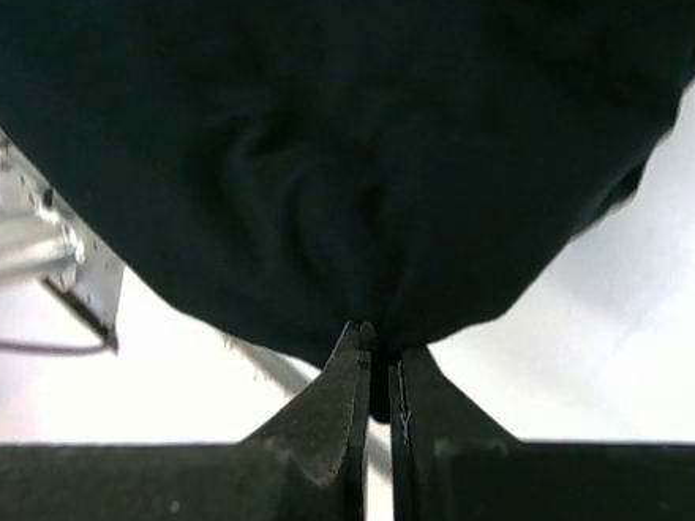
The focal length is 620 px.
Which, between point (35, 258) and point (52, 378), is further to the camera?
point (52, 378)

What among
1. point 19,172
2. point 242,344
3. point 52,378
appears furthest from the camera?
point 52,378

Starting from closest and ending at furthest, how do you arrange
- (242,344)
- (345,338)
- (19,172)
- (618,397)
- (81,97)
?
(345,338)
(81,97)
(618,397)
(242,344)
(19,172)

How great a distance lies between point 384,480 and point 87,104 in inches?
5.51

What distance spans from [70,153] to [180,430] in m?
0.442

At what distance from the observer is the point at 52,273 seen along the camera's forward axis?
0.603 meters

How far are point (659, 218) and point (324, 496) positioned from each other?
0.277 metres

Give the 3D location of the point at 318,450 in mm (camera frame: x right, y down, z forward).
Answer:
(-3, 23, 77)

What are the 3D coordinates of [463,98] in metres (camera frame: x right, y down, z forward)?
(0.043, -0.060, 0.228)

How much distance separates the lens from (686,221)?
0.273 meters

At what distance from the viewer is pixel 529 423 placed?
1.173 ft

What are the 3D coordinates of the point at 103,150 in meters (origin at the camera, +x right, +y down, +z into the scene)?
(-0.070, -0.032, 0.184)

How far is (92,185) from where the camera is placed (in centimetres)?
18.6

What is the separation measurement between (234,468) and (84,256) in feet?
1.982

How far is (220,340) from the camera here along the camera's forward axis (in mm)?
510

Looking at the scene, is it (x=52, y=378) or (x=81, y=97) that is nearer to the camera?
(x=81, y=97)

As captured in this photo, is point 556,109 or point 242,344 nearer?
point 556,109

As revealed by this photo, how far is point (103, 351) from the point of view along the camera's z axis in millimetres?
626

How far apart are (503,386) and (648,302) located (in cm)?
10.1

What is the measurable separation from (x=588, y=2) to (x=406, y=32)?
77 mm

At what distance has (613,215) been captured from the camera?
0.292m

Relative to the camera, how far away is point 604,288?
30.6 cm

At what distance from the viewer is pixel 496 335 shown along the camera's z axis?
0.353m
